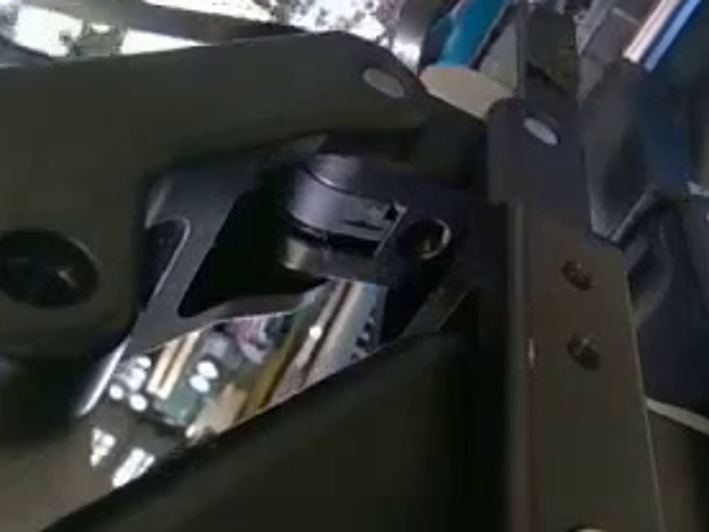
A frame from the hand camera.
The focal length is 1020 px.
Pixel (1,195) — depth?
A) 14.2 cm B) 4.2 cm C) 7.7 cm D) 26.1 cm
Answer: C
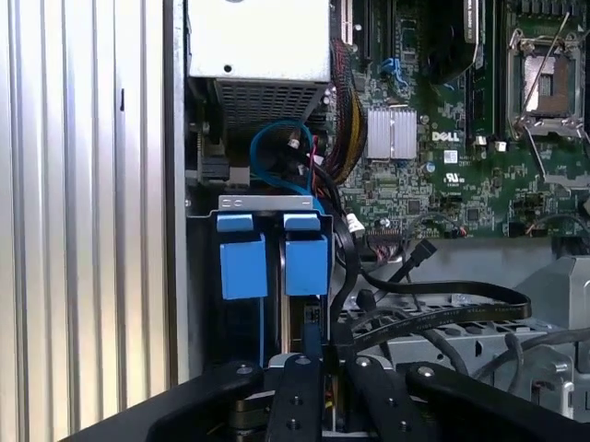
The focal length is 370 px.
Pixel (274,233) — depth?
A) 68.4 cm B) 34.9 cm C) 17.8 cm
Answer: C
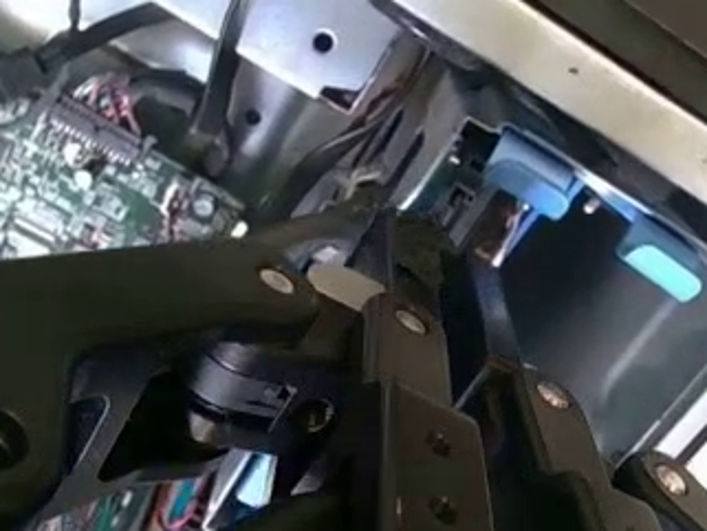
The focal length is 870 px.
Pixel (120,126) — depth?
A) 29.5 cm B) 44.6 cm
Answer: A
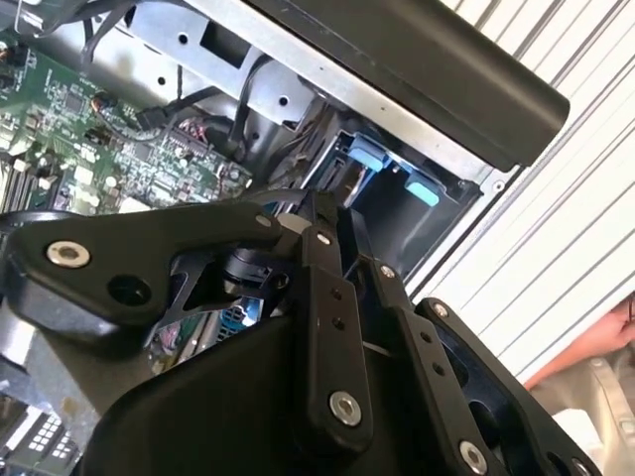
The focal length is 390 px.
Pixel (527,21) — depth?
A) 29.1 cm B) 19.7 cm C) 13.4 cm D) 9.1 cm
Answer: A
